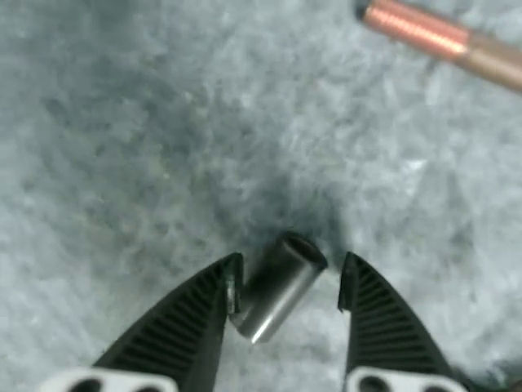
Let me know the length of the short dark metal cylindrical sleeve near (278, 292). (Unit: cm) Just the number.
3.6

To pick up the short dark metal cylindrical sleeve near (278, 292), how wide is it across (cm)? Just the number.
1.6

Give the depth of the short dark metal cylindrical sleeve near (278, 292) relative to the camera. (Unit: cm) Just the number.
11.6

